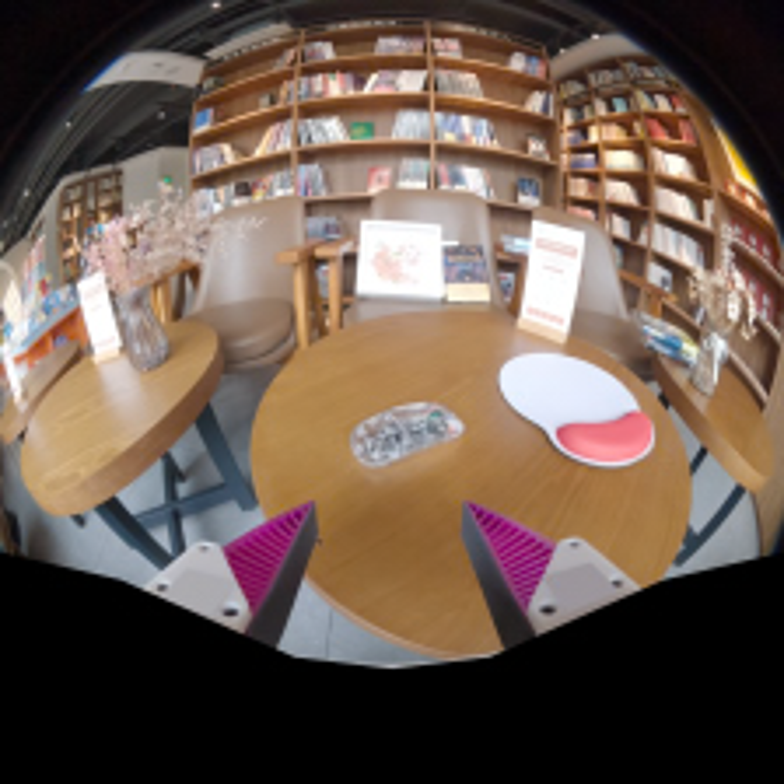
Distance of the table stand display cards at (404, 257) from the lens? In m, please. 1.001 m
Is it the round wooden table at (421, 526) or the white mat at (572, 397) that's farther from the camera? the white mat
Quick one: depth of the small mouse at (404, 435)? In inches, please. 11.5 in
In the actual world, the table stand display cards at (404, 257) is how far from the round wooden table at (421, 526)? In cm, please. 96.3 cm
